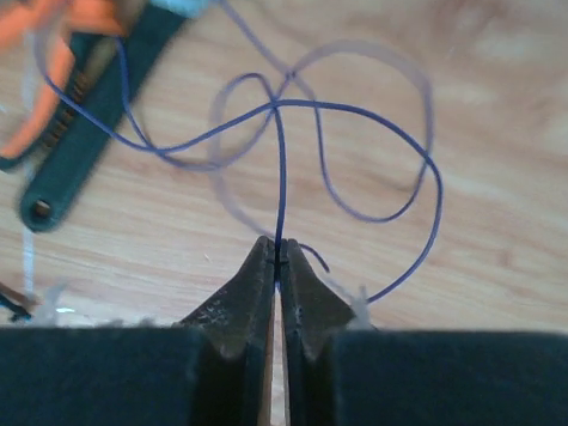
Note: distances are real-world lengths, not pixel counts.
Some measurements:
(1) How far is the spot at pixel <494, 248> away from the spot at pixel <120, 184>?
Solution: Somewhere around 19.8 centimetres.
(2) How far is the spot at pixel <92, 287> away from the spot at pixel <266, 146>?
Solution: Somewhere around 12.0 centimetres.
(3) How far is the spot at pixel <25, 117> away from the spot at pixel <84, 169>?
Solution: Somewhere around 4.0 centimetres.
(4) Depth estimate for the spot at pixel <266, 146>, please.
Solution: Somewhere near 23.1 centimetres.
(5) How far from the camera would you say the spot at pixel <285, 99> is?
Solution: Around 22.4 centimetres.
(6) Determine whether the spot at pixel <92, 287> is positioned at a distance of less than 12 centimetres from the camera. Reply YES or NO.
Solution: NO
